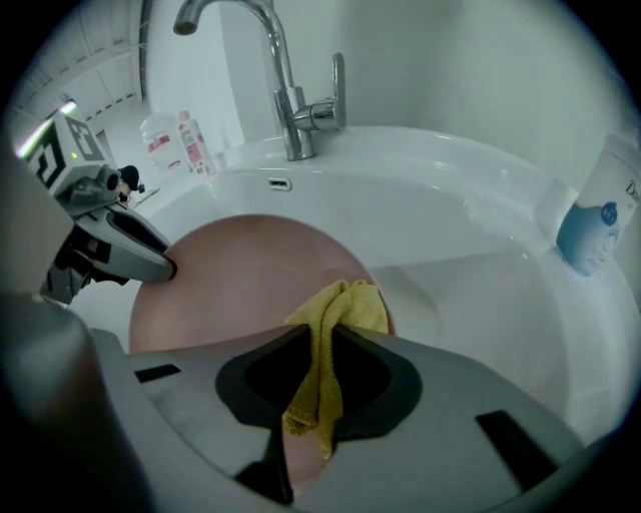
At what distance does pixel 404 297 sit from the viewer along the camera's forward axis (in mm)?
151

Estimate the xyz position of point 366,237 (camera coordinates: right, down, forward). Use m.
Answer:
(0.048, -0.016, 0.156)

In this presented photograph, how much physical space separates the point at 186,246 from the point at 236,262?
0.208 feet

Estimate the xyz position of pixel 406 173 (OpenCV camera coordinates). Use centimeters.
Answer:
(8.3, -7.7, 12.6)

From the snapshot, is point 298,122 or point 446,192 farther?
point 298,122

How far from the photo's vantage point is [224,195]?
1.082 feet

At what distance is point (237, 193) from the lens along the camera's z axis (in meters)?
0.290

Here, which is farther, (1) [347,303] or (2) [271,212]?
(2) [271,212]

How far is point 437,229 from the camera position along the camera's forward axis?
0.109 m

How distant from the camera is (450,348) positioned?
0.116 meters

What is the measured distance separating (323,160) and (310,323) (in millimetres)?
197

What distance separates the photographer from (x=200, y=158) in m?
0.338

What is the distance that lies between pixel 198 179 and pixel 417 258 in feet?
1.845

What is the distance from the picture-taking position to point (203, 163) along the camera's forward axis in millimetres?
350

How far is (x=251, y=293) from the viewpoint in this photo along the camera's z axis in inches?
5.31

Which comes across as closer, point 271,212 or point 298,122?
point 298,122

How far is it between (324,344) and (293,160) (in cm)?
24.3
